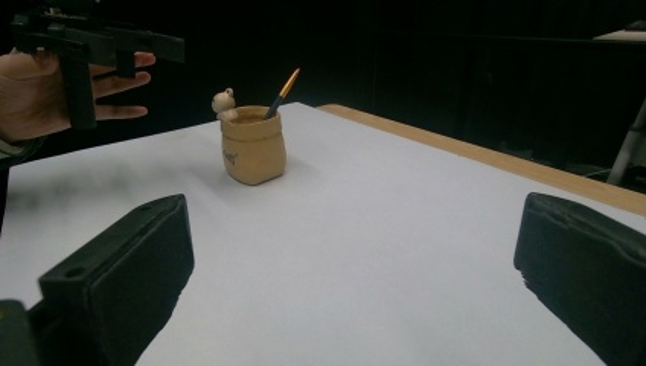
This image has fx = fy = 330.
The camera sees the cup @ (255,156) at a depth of 0.386 m.
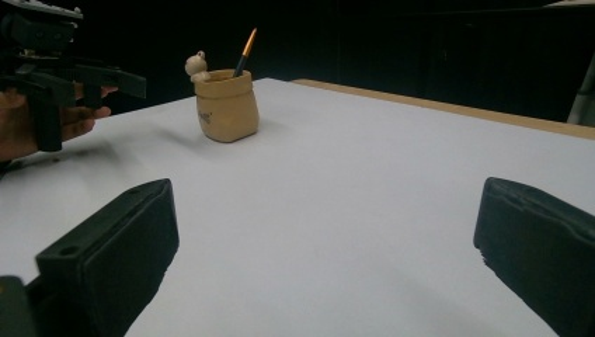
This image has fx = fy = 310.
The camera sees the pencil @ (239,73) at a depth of 0.392 m.
